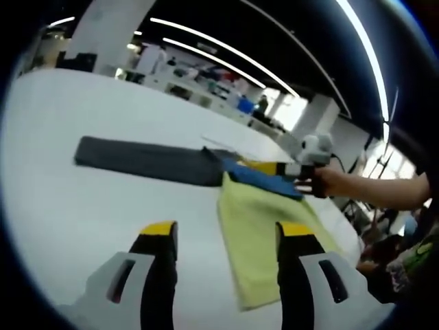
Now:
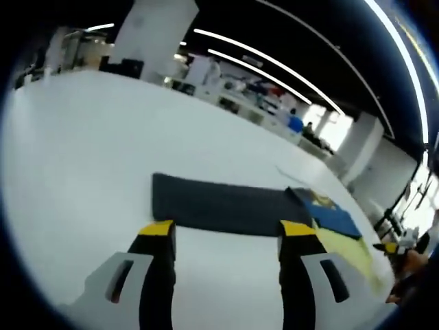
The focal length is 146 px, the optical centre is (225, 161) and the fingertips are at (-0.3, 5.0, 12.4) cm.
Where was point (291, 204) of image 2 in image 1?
[205, 160]
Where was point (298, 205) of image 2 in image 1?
[212, 161]
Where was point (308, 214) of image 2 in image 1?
[221, 168]
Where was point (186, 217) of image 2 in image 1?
[101, 163]
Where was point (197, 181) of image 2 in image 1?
[121, 141]
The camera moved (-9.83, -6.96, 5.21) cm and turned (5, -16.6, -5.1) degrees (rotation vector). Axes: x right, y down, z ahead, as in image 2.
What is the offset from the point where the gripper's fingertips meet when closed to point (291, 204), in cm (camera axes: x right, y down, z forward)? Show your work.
Match in image 1: (205, 160)
Lens distortion: too large to triangulate
Depth ≈ 31.2 cm
Right of the camera ≈ 15.6 cm
Down from the camera ≈ 10.3 cm
From the fingertips = (right, down, depth) - fingertips = (15.6, 10.3, 31.2) - (-0.3, 5.0, 12.4) = (15.9, 5.3, 18.8) cm
Would the fingertips close on that exact spot? no
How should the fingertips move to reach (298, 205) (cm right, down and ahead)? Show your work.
Match in image 1: (212, 161)
Lens distortion: too large to triangulate
Depth ≈ 31.5 cm
Right of the camera ≈ 17.9 cm
Down from the camera ≈ 10.9 cm
From the fingertips = (right, down, depth) - fingertips = (17.9, 10.9, 31.5) - (-0.3, 5.0, 12.4) = (18.2, 5.9, 19.1) cm
Would the fingertips close on that exact spot? no
